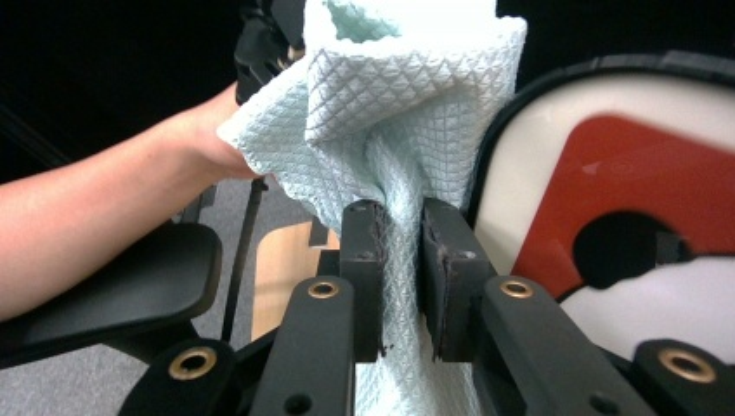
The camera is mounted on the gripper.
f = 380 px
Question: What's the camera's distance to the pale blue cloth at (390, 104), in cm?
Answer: 7.9 cm.

